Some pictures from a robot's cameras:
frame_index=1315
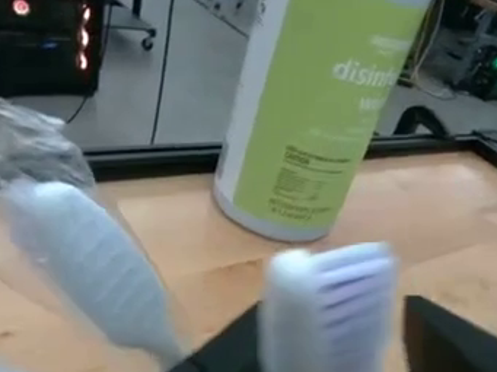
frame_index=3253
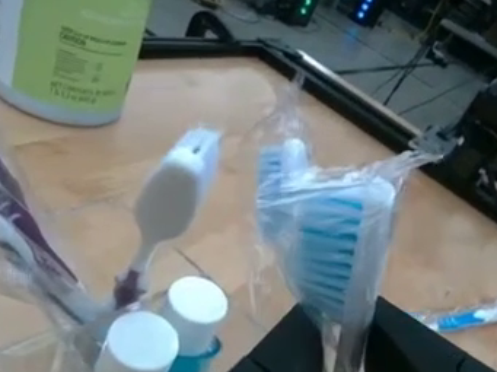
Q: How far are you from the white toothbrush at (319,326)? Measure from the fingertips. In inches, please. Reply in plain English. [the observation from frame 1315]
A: Distance from the fingertips to the white toothbrush at (319,326): 1.5 inches.
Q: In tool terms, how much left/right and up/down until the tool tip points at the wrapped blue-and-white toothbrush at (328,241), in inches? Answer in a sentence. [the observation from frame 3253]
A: The in-plane displacement between the gripper axis and the wrapped blue-and-white toothbrush at (328,241) amounts to 0.1 inches to the left and 0.9 inches up.
